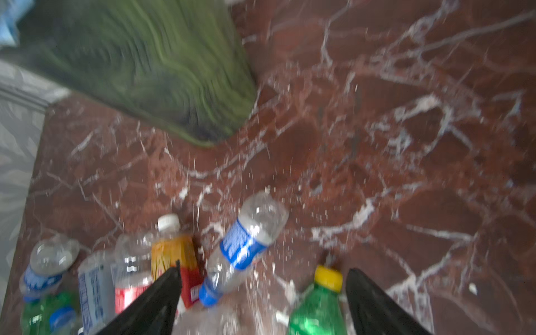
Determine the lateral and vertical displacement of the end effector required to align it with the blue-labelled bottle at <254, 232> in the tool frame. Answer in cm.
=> Go 0.6 centimetres left and 7.8 centimetres down.
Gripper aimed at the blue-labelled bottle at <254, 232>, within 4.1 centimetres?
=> No.
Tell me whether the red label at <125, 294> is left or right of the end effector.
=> Easy: left.
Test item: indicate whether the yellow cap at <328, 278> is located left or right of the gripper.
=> Looks like right.
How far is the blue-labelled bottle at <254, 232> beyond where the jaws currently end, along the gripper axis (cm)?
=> 11.0 centimetres along the approach axis.
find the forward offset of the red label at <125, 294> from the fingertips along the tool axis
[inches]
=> About 4.1 inches, forward only.
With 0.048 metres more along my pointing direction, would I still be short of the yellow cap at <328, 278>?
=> Yes.
